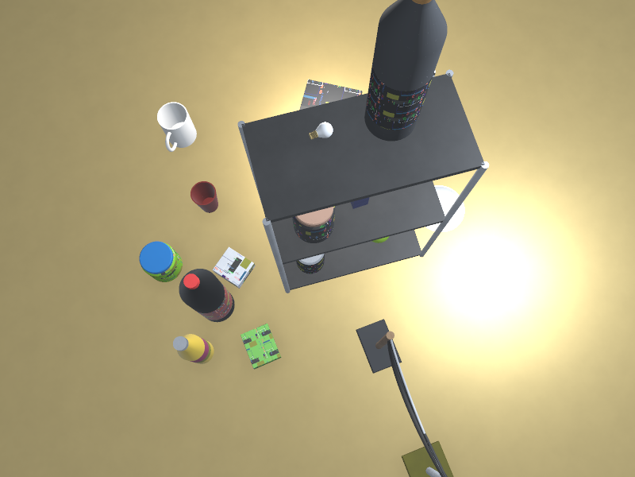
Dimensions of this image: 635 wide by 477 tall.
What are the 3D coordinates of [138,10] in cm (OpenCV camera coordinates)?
(-54.8, -69.6, 168.7)

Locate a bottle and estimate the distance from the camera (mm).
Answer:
(194, 348), 1236 mm

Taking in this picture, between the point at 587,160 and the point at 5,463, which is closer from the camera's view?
the point at 5,463

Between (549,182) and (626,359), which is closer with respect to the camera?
(626,359)

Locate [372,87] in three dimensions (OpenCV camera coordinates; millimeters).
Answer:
(81, -222, 807)

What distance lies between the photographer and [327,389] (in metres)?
1.374

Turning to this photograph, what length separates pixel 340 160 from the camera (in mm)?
904

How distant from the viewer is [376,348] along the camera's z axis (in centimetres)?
138.6

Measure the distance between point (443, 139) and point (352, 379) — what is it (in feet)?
2.318

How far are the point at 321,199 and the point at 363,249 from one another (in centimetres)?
59.4

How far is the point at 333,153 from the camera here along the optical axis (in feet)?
2.978

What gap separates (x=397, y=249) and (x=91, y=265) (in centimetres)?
81.3

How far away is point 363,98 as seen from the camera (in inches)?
36.84

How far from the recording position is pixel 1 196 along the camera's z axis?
1.521 metres

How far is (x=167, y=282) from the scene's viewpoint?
1.451m

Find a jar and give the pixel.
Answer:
(160, 261)

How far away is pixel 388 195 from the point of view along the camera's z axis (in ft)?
3.919

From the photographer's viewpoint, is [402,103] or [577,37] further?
[577,37]

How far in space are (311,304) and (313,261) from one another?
148mm
